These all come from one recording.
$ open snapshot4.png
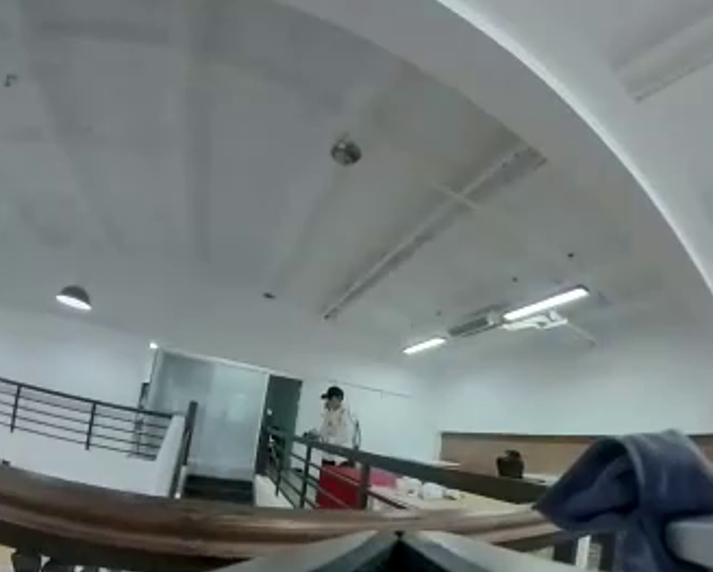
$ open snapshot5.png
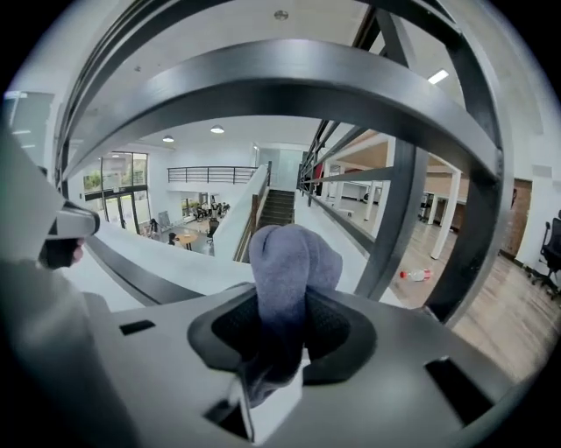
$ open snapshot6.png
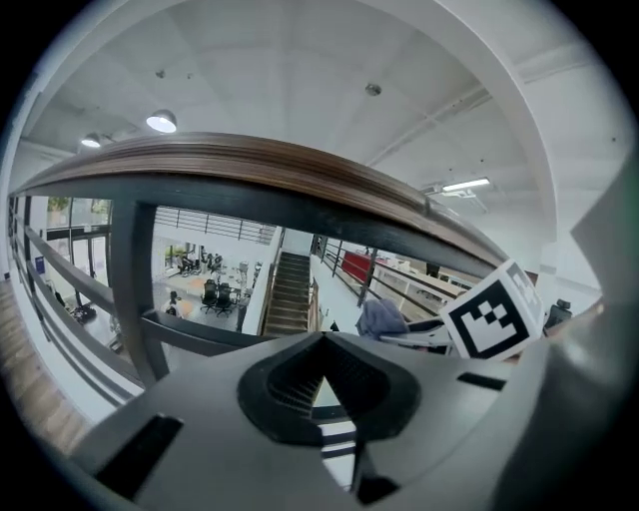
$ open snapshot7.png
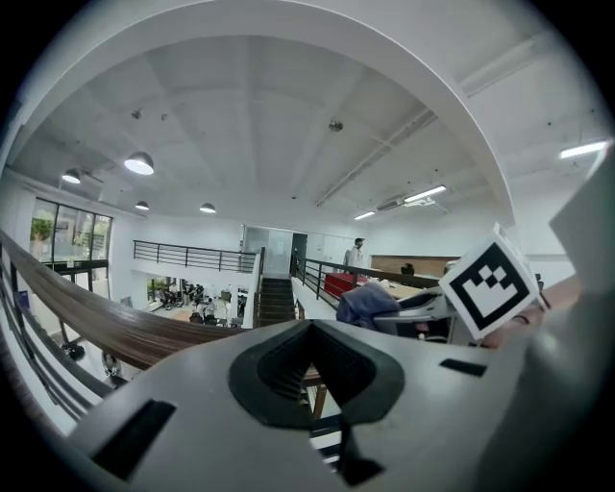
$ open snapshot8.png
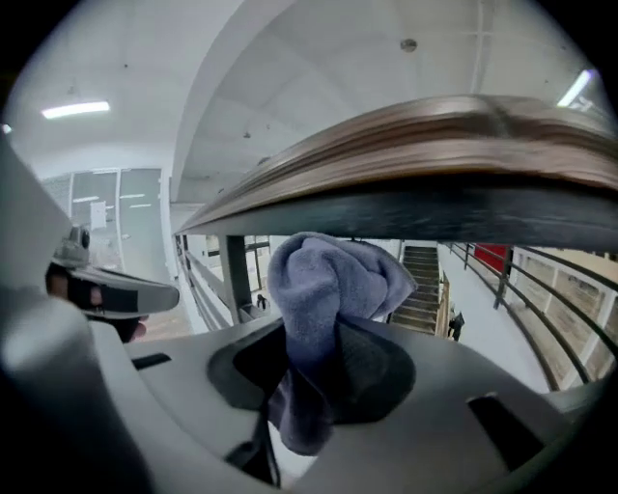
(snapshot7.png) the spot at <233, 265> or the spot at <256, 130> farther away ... the spot at <233, 265>
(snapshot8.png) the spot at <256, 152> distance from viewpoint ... 4.41 m
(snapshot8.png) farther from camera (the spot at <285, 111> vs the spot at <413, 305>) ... the spot at <413, 305>
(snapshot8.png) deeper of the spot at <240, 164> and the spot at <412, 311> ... the spot at <240, 164>
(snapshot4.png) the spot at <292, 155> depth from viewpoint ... 3.78 m
